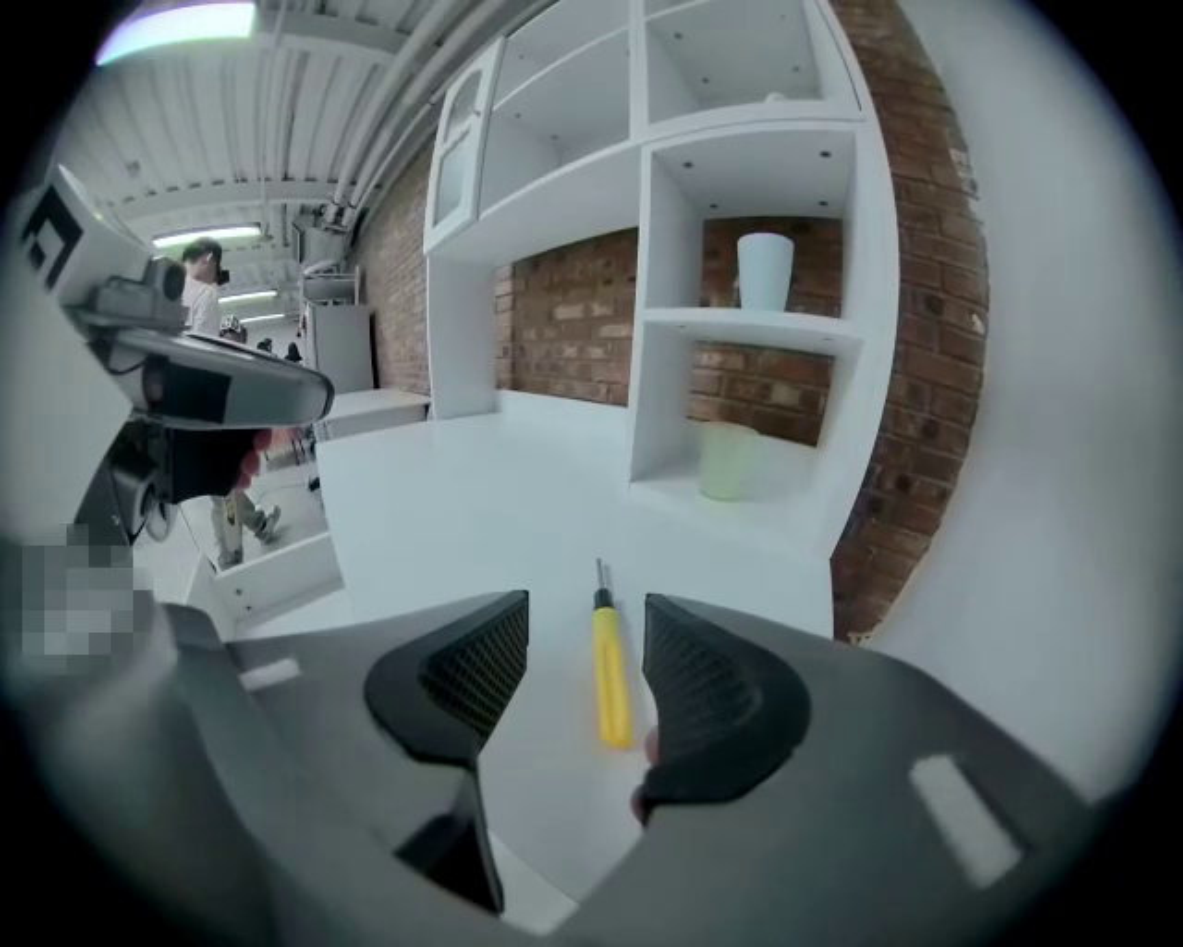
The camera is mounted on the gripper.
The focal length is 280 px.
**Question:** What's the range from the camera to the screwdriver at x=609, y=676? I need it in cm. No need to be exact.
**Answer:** 16

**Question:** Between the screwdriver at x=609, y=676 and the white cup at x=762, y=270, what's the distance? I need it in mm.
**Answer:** 478

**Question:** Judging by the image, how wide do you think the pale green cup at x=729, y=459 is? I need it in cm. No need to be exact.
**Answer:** 8

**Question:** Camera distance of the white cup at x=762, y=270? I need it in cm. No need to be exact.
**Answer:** 30

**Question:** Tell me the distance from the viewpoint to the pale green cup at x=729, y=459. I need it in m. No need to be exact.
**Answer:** 0.36

